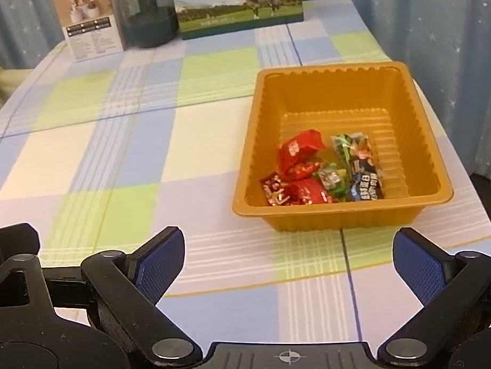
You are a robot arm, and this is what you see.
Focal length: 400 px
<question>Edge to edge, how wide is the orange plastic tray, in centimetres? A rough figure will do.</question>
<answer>22 cm</answer>
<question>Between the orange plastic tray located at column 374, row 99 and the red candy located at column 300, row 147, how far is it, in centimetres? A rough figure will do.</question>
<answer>16 cm</answer>
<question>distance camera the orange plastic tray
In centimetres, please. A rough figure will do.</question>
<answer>59 cm</answer>
